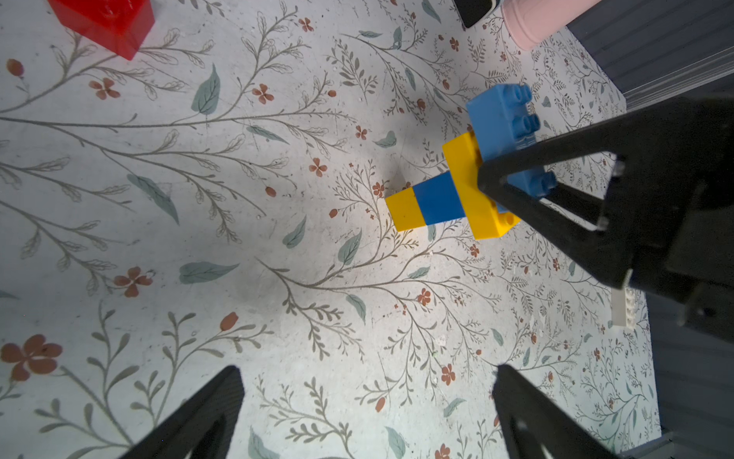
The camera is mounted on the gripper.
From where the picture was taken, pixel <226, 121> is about 17.8 centimeters away.
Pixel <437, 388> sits 24.2 centimeters from the camera.
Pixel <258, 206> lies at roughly 18.2 centimeters from the camera.
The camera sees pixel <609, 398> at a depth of 41.4 centimeters.
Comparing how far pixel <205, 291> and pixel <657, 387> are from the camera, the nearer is pixel <205, 291>.
